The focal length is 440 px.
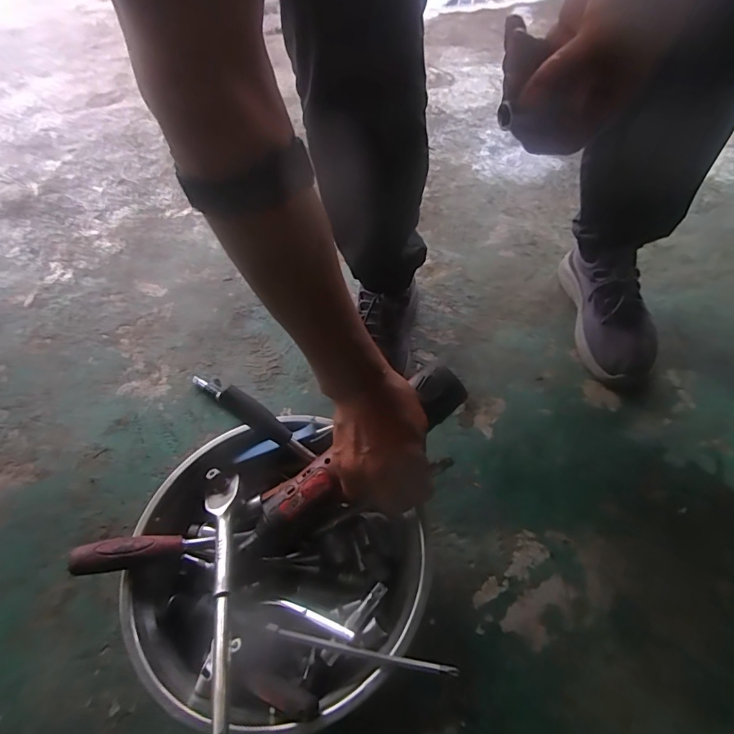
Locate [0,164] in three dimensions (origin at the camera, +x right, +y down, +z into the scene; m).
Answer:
(-0.863, -0.475, 1.051)

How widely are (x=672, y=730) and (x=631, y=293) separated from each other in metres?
0.484

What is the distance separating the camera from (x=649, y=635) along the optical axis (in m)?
0.411

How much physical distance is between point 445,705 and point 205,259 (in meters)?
0.759

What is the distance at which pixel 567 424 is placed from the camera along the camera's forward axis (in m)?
0.553

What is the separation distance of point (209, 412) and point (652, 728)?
555mm

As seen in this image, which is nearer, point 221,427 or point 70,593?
point 70,593

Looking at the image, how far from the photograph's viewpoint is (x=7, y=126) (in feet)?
3.915

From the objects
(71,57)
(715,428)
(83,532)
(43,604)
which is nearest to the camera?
(43,604)

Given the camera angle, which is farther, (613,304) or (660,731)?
(613,304)

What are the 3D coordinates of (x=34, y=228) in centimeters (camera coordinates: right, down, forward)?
(-65.9, -27.4, 88.4)

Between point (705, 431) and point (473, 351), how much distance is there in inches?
11.67

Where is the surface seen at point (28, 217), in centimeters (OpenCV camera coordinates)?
(-68.9, -30.4, 90.7)

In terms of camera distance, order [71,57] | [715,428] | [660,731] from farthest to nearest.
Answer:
[71,57] → [715,428] → [660,731]

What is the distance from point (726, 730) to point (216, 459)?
0.511m

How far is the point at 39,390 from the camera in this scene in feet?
2.049

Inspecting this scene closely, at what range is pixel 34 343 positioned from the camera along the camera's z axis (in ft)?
2.240

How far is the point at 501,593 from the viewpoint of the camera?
439mm

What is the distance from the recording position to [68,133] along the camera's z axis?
1154mm

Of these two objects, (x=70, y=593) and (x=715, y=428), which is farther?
(x=715, y=428)

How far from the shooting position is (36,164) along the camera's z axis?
1.055 meters

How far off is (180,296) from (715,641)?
823 mm

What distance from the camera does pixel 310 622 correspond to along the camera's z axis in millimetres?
385
